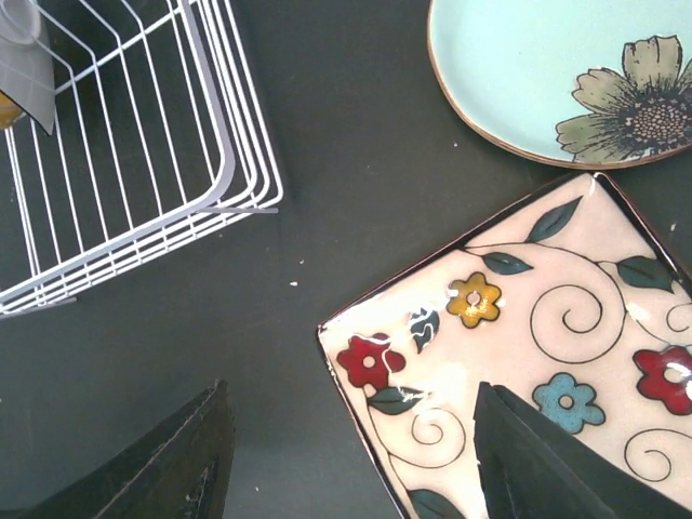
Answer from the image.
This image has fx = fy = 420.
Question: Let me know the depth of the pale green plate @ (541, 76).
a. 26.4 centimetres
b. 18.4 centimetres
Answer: a. 26.4 centimetres

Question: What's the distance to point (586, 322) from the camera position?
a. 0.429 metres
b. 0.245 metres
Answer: b. 0.245 metres

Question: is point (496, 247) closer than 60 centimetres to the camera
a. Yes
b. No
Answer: a. Yes

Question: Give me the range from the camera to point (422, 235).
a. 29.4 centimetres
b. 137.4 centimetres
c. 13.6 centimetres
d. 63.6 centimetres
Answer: a. 29.4 centimetres

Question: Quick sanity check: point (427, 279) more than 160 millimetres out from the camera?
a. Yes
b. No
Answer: a. Yes

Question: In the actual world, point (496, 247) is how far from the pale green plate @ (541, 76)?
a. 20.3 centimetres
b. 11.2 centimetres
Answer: b. 11.2 centimetres

